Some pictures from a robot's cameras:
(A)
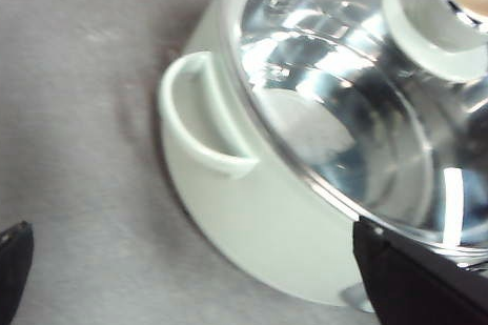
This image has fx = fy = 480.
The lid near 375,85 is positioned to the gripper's right.
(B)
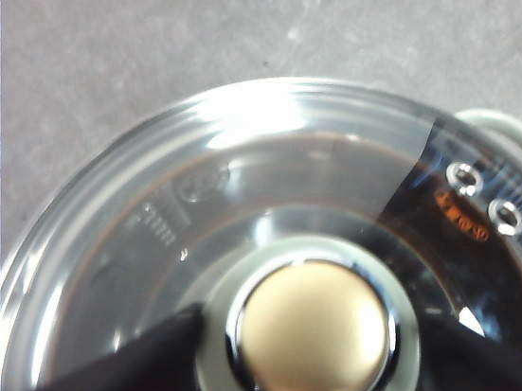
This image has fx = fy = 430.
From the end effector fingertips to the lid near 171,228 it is 8.7 centimetres.
